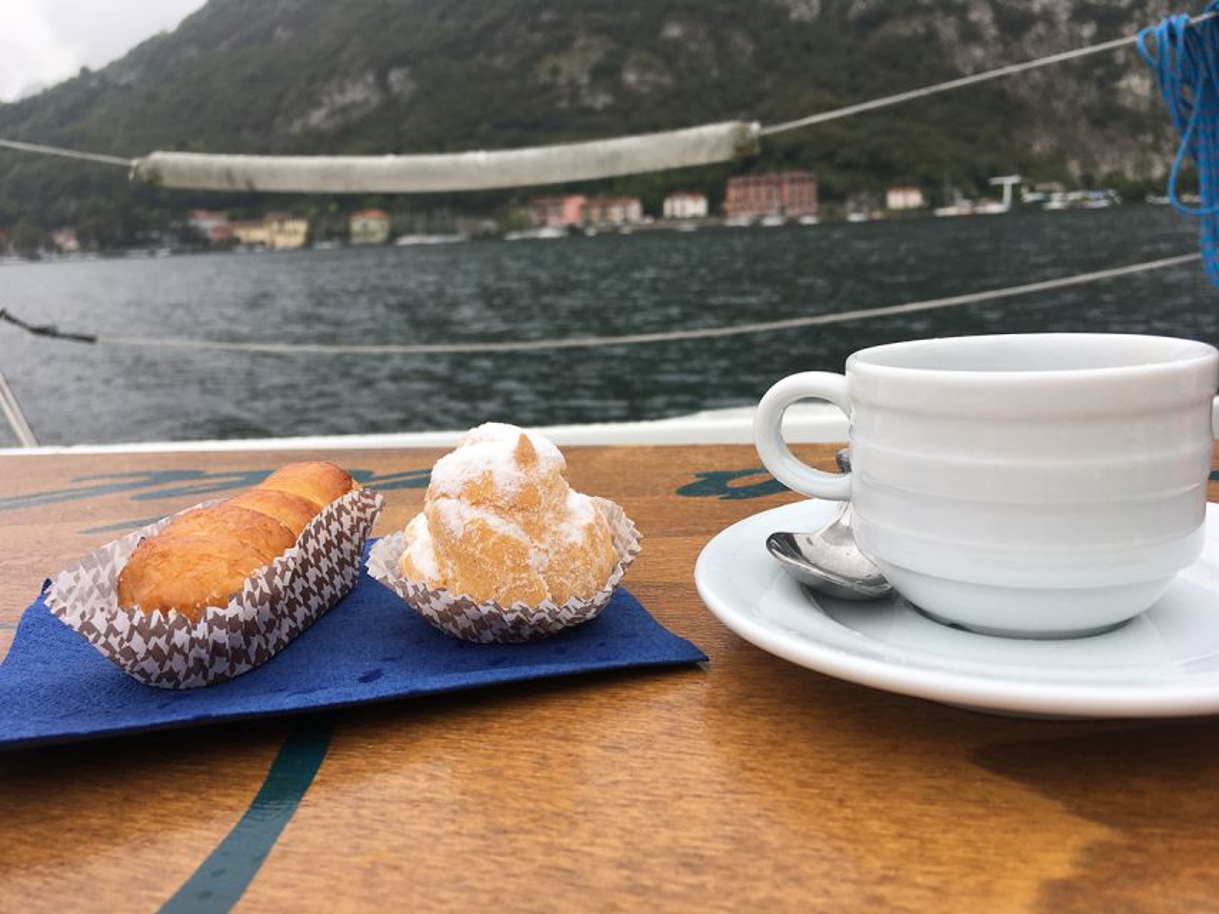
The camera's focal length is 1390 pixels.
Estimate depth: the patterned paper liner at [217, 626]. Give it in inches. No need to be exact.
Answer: The patterned paper liner at [217, 626] sits about 13 in away.
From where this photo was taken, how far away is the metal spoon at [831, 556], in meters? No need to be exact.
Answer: Estimated at 0.35 m.
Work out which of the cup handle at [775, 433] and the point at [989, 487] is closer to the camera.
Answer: The nearer one is the point at [989, 487].
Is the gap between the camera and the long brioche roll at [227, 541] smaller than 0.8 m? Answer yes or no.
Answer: Yes
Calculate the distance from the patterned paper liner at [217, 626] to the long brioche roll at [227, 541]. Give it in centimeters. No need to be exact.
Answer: roughly 3 cm
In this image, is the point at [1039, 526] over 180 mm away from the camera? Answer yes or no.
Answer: Yes
